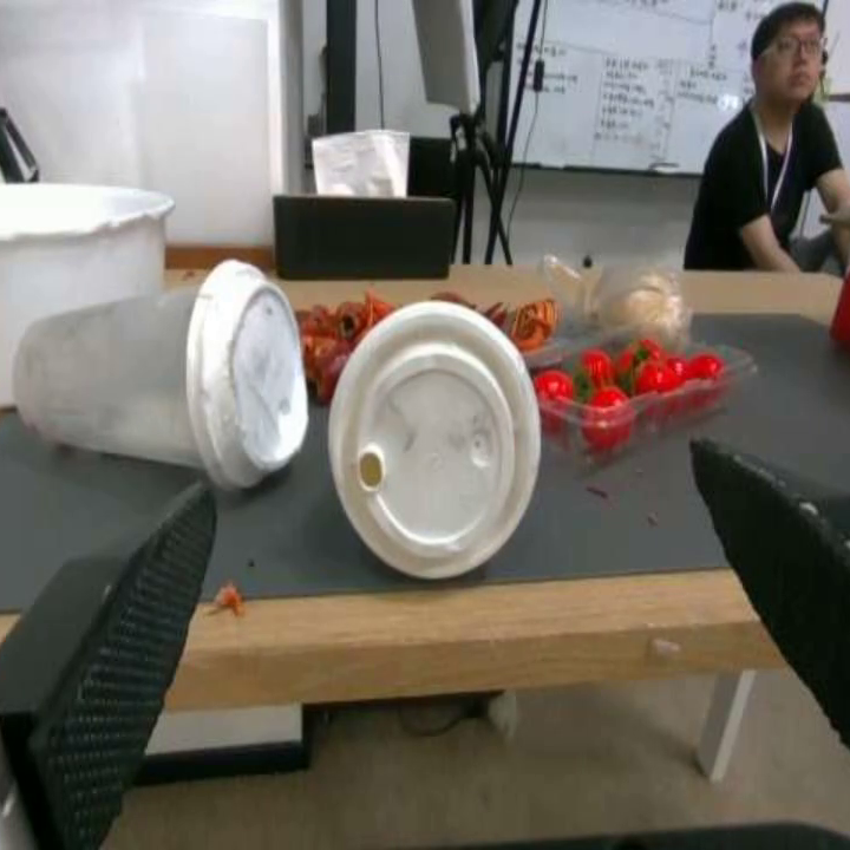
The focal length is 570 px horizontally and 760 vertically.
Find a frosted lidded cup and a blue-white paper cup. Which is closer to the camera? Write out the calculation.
Frosted lidded cup: at (132, 378), depth ~ 28.2 cm
Blue-white paper cup: at (435, 440), depth ~ 23.3 cm
Depths: 23.3 < 28.2
Answer: blue-white paper cup
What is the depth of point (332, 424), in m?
0.238
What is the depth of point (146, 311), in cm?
29.2
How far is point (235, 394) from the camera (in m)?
0.270
